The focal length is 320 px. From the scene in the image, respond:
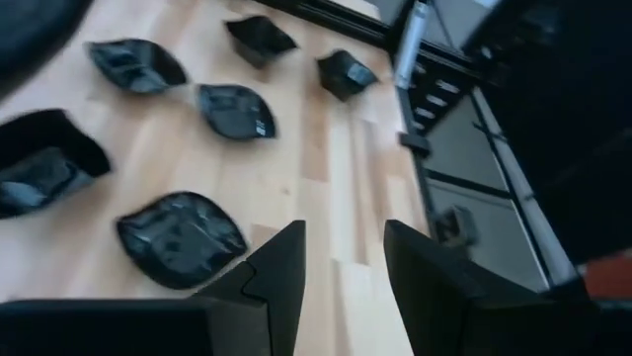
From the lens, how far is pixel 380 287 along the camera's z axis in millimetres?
351

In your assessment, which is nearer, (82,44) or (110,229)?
(110,229)

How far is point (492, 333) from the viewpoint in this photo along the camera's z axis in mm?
52

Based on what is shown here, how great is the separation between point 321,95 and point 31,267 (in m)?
0.394

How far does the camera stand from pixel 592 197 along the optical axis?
176.7 cm

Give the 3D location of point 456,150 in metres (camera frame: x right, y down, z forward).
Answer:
(0.929, -0.204, 2.135)

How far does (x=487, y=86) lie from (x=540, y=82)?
1901mm

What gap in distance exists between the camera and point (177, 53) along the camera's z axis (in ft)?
1.414

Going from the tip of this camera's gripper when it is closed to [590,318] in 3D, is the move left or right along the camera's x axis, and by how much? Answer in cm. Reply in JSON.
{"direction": "right", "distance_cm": 2.0}

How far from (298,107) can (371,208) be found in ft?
0.590

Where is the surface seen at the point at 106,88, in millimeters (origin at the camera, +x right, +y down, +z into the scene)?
(-240, -105, 359)

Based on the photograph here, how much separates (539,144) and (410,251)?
2.511 meters

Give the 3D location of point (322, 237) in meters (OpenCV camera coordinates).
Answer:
(0.005, 0.063, 0.358)

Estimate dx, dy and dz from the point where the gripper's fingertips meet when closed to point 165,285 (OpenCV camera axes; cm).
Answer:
(-13.1, 6.3, 14.2)

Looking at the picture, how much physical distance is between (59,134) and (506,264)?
1.957m

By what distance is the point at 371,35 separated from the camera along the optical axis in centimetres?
64.0

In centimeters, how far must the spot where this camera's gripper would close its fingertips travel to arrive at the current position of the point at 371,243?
28.0

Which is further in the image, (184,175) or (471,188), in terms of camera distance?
(471,188)

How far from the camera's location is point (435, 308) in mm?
70

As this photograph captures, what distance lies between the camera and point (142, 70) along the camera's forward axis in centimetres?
36.2

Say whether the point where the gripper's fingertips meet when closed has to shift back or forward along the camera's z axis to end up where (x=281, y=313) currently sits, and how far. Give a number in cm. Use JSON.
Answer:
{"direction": "back", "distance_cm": 4.1}

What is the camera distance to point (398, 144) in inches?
19.81

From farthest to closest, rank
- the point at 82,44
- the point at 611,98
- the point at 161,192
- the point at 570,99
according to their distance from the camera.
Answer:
1. the point at 570,99
2. the point at 611,98
3. the point at 82,44
4. the point at 161,192

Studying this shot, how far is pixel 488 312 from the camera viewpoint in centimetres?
5.3

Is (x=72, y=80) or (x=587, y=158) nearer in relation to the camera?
(x=72, y=80)

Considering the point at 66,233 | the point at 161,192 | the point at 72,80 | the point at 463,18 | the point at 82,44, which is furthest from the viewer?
the point at 463,18

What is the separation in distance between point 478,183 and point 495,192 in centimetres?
13.2
